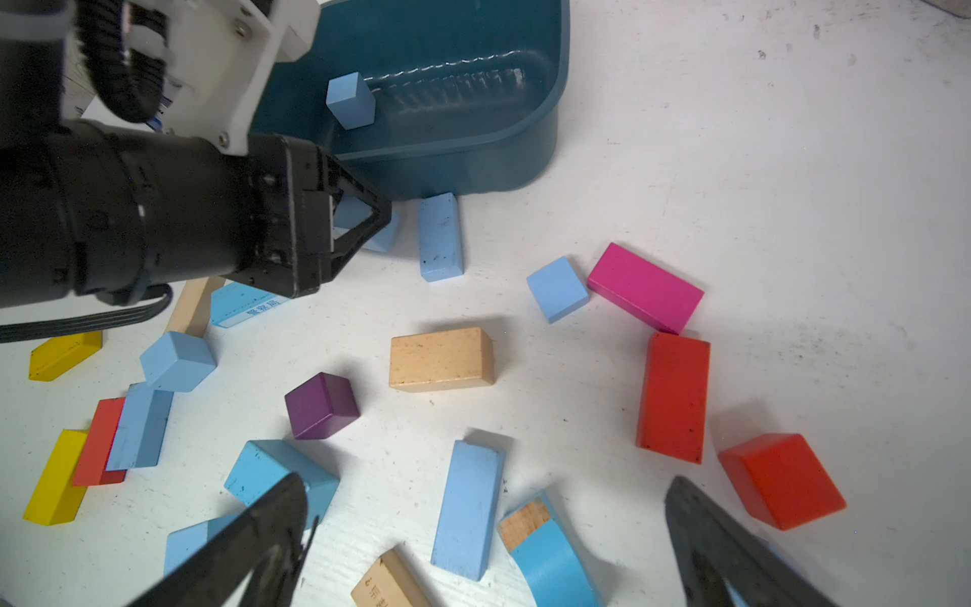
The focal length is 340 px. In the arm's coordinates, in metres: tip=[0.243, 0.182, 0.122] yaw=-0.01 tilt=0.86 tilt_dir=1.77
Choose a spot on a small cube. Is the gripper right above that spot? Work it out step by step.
Small cube: at (557, 288)
Going straight down, the gripper lands at: (536, 470)
Offset right in the picture ~ 0.020 m
Offset up in the picture ~ 0.100 m
Picture right, in the arm's axes = (cos(yaw), sin(yaw)) = (cos(-0.01), sin(-0.01)) = (1.000, -0.010)
Picture up, in the arm's axes = (-sin(yaw), cos(yaw)) = (0.010, 1.000)
Move = offset right * picture right + offset up * picture up = 0.020 * (1.000, -0.010) + 0.100 * (0.010, 1.000) = (0.021, 0.100) m
New position = tip + move = (0.243, 0.182) + (0.021, 0.100) = (0.264, 0.282) m
Length of the move = sqrt(0.021**2 + 0.100**2) = 0.102 m
Lined up (within 0.02 m)? 0.102 >= 0.02, so no
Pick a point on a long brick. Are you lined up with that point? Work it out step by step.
Long brick: at (468, 510)
Going straight down, the gripper lands at: (536, 470)
Offset right in the picture ~ -0.037 m
Offset up in the picture ~ -0.019 m
Picture right, in the arm's axes = (cos(yaw), sin(yaw)) = (cos(-0.01), sin(-0.01)) = (1.000, -0.010)
Picture up, in the arm's axes = (-sin(yaw), cos(yaw)) = (0.010, 1.000)
Move = offset right * picture right + offset up * picture up = -0.037 * (1.000, -0.010) + (-0.019) * (0.010, 1.000) = (-0.037, -0.019) m
New position = tip + move = (0.243, 0.182) + (-0.037, -0.019) = (0.206, 0.163) m
Length of the move = sqrt((-0.037)**2 + (-0.019)**2) = 0.042 m
Lined up (within 0.02 m)? 0.042 >= 0.02, so no
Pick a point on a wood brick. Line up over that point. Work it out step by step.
Wood brick: at (440, 360)
Going straight down, the gripper lands at: (536, 470)
Offset right in the picture ~ -0.052 m
Offset up in the picture ~ 0.056 m
Picture right, in the arm's axes = (cos(yaw), sin(yaw)) = (cos(-0.01), sin(-0.01)) = (1.000, -0.010)
Picture up, in the arm's axes = (-sin(yaw), cos(yaw)) = (0.010, 1.000)
Move = offset right * picture right + offset up * picture up = -0.052 * (1.000, -0.010) + 0.056 * (0.010, 1.000) = (-0.051, 0.057) m
New position = tip + move = (0.243, 0.182) + (-0.051, 0.057) = (0.192, 0.239) m
Length of the move = sqrt((-0.051)**2 + 0.057**2) = 0.076 m
Lined up already (within 0.02 m)? 0.076 >= 0.02, so no
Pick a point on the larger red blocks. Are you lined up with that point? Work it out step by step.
Larger red blocks: at (674, 396)
Going straight down, the gripper lands at: (536, 470)
Offset right in the picture ~ 0.078 m
Offset up in the picture ~ 0.036 m
Picture right, in the arm's axes = (cos(yaw), sin(yaw)) = (cos(-0.01), sin(-0.01)) = (1.000, -0.010)
Picture up, in the arm's axes = (-sin(yaw), cos(yaw)) = (0.010, 1.000)
Move = offset right * picture right + offset up * picture up = 0.078 * (1.000, -0.010) + 0.036 * (0.010, 1.000) = (0.078, 0.035) m
New position = tip + move = (0.243, 0.182) + (0.078, 0.035) = (0.321, 0.217) m
Length of the move = sqrt(0.078**2 + 0.035**2) = 0.085 m
Lined up (within 0.02 m)? 0.085 >= 0.02, so no
